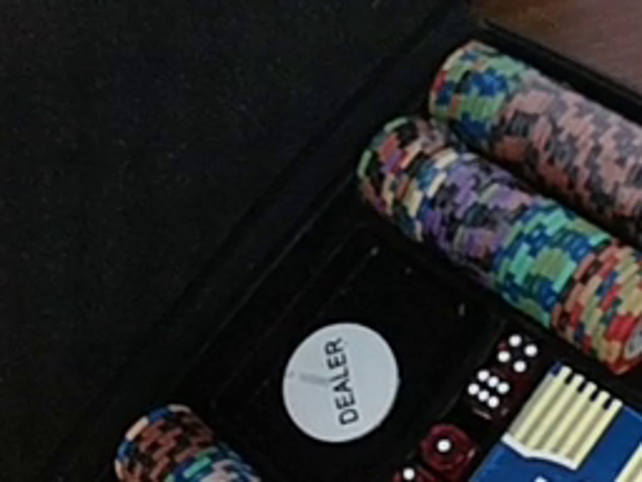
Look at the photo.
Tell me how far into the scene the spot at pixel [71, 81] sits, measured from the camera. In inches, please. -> The camera is 11.2 in from the spot at pixel [71, 81].
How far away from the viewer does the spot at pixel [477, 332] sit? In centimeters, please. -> Estimated at 30.9 cm.
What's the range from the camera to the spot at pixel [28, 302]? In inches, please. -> I'd say 11.8 in.
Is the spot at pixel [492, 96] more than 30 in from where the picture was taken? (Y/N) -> N
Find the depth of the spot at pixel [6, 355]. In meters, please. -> Its depth is about 0.299 m.
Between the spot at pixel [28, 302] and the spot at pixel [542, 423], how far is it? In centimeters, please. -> Estimated: 18.6 cm.
